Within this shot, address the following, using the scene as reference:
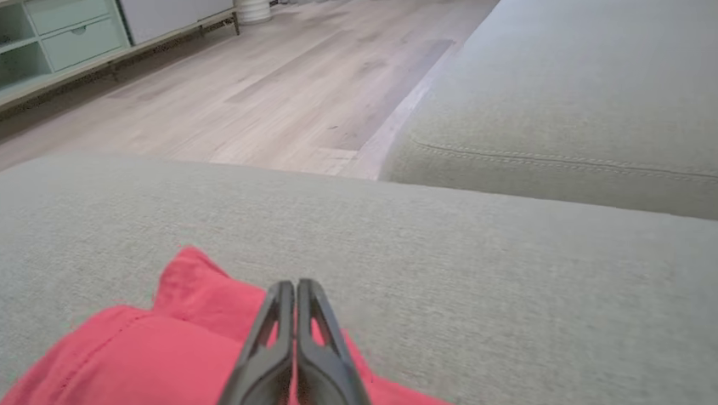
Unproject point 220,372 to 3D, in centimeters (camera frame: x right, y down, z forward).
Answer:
(-4.2, 5.2, 11.8)

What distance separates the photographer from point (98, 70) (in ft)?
7.384

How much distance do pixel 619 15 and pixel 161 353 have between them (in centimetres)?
82.8

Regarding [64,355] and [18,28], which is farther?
[18,28]

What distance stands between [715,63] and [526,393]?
52.6 cm

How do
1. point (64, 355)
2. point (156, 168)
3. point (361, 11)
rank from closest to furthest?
1. point (64, 355)
2. point (156, 168)
3. point (361, 11)

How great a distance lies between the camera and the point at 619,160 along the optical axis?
0.420 metres

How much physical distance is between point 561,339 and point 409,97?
4.760ft

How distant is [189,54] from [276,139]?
1596mm

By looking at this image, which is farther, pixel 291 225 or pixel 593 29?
pixel 593 29

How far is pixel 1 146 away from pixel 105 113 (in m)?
0.446

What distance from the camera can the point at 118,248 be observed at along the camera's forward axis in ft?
0.855

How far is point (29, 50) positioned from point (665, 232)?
2.242 meters

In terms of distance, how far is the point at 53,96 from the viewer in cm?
206.8

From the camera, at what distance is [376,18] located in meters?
2.806

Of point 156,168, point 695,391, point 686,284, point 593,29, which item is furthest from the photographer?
point 593,29

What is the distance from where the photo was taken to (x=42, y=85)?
1.692m

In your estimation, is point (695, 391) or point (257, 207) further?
point (257, 207)

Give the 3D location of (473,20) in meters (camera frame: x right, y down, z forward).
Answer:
(0.595, -0.958, 2.492)

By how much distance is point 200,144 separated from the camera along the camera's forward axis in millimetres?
1393

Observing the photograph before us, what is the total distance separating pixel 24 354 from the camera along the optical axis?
18.3 cm

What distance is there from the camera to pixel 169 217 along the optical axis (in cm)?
29.5

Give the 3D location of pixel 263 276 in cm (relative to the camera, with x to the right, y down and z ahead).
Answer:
(-5.3, 4.1, 22.6)
